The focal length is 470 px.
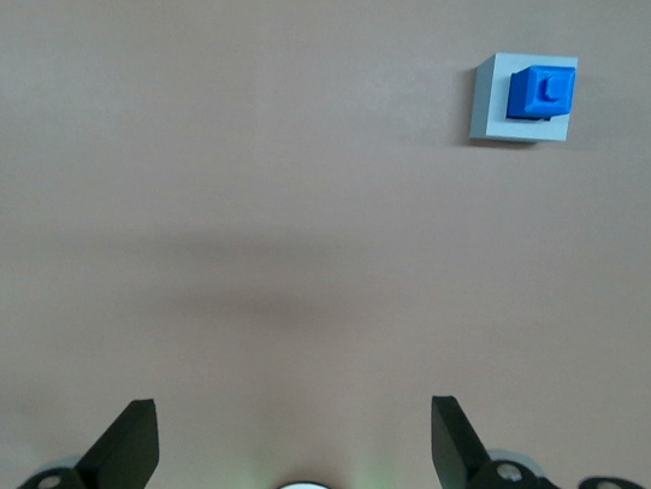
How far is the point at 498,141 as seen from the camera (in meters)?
0.599

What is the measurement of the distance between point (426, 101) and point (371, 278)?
247mm

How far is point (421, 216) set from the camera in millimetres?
624

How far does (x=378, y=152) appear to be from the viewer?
0.611 metres

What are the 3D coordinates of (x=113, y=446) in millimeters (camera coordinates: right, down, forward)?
(-52, 50, 115)

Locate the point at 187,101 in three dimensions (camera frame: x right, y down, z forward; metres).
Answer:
(-0.184, -0.190, 0.612)

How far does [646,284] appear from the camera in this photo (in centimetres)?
62.5

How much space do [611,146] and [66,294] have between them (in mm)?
778

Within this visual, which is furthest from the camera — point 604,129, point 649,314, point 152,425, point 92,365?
point 92,365

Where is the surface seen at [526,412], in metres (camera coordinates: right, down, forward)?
(0.290, 0.242, 0.668)

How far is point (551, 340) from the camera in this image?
64.6cm

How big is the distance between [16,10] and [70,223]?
11.30 inches

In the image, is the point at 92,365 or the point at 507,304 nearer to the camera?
the point at 507,304

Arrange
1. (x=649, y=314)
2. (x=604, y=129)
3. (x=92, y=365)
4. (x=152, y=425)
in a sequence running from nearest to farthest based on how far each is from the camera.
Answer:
(x=152, y=425) < (x=604, y=129) < (x=649, y=314) < (x=92, y=365)

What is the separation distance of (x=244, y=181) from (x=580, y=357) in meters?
0.528

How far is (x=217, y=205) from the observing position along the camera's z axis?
63.6 centimetres

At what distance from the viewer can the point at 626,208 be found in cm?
60.7

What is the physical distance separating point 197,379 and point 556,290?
0.526 m

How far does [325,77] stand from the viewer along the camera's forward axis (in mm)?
597

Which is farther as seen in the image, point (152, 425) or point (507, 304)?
point (507, 304)

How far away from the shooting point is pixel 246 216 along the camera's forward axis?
2.091ft

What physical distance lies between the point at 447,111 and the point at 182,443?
0.616 meters
